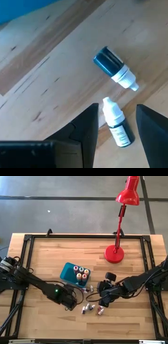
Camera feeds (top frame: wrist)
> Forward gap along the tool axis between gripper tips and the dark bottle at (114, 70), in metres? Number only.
0.032
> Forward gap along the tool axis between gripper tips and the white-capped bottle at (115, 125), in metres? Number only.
0.025
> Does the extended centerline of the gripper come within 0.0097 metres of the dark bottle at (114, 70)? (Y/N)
N
